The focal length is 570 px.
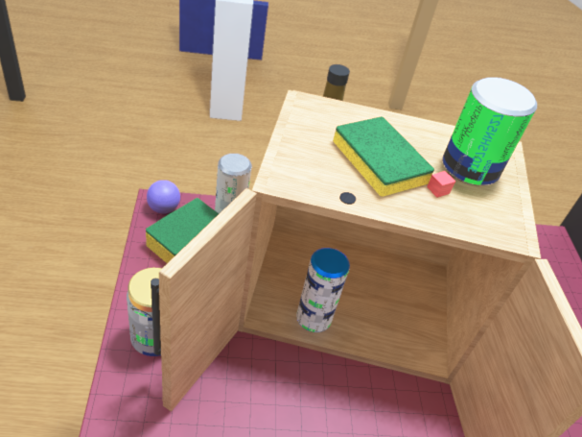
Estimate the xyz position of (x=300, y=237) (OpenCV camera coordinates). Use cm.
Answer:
(1.6, 3.3, 97.6)

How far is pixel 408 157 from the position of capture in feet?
2.272

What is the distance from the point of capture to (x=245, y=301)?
0.789 metres

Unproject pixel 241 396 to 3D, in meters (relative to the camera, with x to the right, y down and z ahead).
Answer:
(-0.067, 0.239, 0.769)

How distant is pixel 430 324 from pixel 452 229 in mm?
281

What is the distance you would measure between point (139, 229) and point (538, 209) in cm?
214.8

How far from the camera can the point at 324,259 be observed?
76.7cm

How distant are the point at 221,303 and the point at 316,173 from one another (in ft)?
0.660

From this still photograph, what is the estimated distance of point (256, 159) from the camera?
101.70 inches

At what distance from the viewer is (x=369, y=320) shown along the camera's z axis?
87.5 centimetres

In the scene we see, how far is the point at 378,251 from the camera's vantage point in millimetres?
980

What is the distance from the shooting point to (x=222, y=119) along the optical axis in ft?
9.063

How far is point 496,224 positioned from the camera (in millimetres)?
667

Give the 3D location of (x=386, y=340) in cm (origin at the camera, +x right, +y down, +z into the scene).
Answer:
(14.2, 18.0, 85.3)

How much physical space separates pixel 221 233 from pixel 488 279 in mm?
363

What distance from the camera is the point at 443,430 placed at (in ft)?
2.553

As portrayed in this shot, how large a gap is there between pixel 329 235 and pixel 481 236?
36.4 cm
